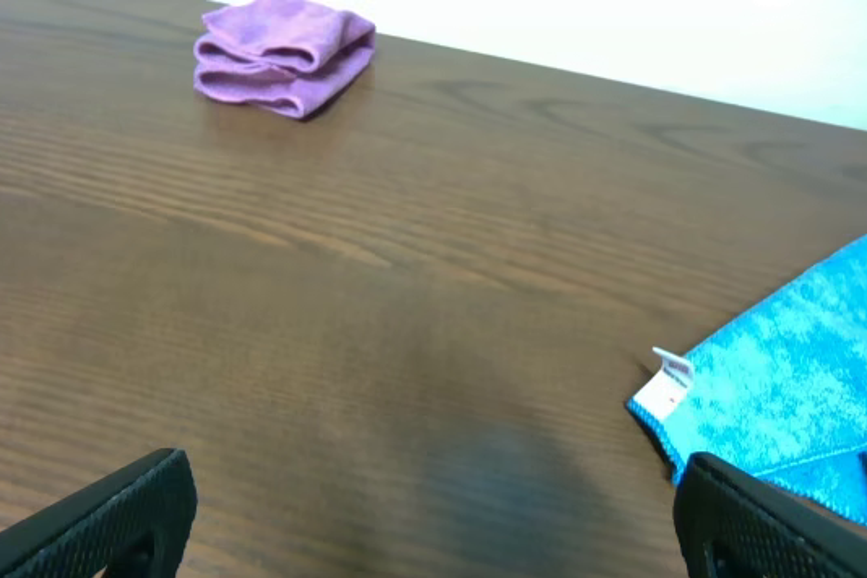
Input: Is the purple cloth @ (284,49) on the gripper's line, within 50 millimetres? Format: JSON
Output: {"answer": false}
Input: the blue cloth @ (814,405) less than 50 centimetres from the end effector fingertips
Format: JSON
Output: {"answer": true}
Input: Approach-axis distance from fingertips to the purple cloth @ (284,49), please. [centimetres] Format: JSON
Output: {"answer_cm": 37.3}
